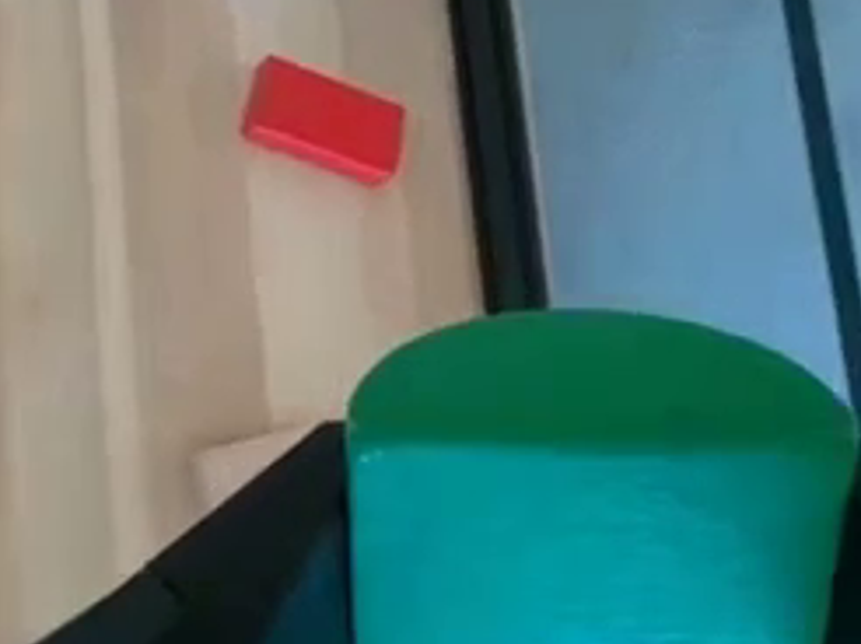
how far and which way, in camera directions (left/right, up/down, forward/back), is the red block at (320, 120) from the green half-round block at (600, 460)? Use mm.
=> Left: 58 mm, up: 81 mm, forward: 350 mm
I'm curious, is the red block at (320, 120) narrower than 20 mm? True or false?
=> False
